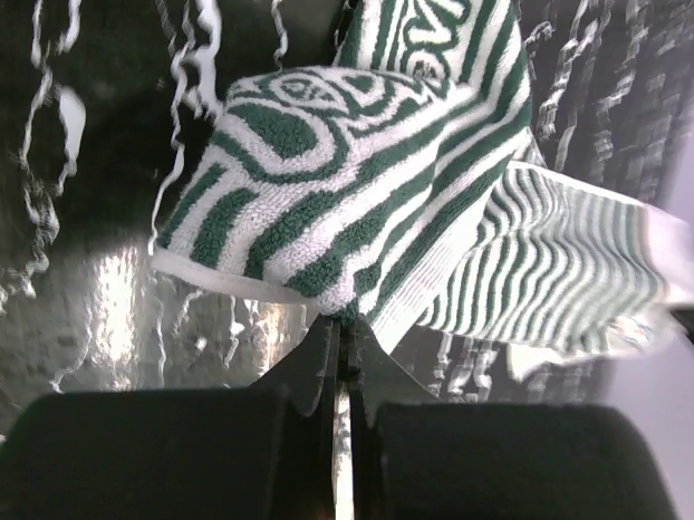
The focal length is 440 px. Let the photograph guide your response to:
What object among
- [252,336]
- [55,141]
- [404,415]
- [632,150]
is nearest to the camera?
[404,415]

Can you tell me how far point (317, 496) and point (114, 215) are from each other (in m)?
0.17

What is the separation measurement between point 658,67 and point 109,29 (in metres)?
0.61

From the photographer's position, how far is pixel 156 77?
187 mm

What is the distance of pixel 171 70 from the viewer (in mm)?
190

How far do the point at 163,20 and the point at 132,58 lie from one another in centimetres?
2.1

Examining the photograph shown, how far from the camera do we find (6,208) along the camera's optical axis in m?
0.17

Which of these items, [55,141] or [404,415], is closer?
[404,415]

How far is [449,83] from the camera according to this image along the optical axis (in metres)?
0.27

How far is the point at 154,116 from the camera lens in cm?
19.1

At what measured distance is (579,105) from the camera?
0.43 metres

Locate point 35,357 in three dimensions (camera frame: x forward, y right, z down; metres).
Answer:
(0.187, -0.135, 0.042)

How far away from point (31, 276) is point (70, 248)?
0.71 inches

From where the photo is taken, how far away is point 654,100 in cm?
54.5

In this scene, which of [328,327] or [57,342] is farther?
[57,342]

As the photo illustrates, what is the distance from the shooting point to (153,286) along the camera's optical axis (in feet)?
0.69

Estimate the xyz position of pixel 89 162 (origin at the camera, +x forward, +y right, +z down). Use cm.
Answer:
(18.0, -10.7, -4.1)
